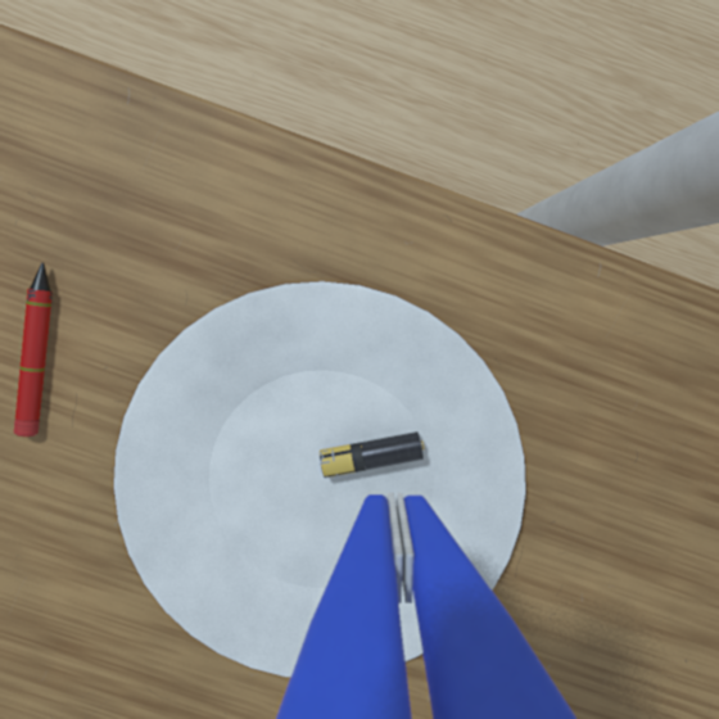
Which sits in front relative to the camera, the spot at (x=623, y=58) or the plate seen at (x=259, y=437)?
plate seen at (x=259, y=437)
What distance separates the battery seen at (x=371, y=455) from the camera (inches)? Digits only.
10.4
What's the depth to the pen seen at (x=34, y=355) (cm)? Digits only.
26.6
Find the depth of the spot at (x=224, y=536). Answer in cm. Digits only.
28.3
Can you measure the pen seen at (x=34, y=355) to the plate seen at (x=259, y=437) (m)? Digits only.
0.116
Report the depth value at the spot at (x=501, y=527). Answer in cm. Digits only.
27.3
